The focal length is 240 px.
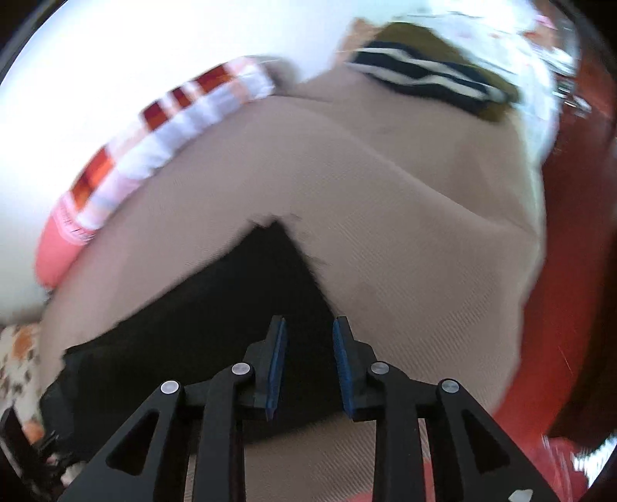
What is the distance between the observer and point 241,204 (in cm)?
26.4

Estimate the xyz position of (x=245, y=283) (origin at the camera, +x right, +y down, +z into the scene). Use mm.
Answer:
(-55, 19, 208)

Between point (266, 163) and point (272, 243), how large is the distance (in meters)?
0.132

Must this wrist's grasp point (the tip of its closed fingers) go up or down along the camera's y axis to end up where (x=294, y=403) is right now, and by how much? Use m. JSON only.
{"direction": "down", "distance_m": 0.064}

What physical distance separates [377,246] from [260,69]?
1.701 feet

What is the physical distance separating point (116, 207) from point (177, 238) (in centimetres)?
37.3

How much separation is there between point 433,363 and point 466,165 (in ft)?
0.692

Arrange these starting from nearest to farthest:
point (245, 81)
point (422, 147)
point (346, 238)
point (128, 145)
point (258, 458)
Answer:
point (258, 458) → point (346, 238) → point (422, 147) → point (128, 145) → point (245, 81)

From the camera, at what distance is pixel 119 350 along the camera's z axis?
220 millimetres

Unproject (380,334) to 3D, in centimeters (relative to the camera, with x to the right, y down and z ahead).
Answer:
(5.1, 5.0, 15.5)

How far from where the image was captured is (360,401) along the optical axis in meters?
0.068

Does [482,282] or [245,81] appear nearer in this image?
[482,282]

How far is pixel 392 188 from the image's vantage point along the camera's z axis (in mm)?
211

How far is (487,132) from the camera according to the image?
0.226 m

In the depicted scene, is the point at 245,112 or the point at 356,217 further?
the point at 245,112

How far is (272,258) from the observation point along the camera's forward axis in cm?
21.2

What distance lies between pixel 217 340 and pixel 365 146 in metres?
0.259

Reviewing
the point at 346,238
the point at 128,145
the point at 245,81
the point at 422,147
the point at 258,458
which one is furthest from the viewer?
the point at 245,81

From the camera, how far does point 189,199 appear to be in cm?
31.5

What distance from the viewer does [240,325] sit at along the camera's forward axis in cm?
18.9

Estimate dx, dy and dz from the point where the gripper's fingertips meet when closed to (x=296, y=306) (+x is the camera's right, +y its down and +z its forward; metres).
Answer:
(-0.009, -0.002, 0.054)

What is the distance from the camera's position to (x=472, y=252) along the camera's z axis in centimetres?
15.9

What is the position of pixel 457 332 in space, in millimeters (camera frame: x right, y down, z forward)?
(105, 49, 137)

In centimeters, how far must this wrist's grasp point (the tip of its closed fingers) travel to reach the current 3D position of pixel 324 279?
6.5

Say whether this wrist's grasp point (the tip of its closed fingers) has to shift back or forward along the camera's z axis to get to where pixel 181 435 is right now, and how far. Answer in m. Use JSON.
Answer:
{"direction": "back", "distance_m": 0.076}

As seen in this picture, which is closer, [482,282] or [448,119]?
[482,282]

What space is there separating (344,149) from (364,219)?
0.110 m
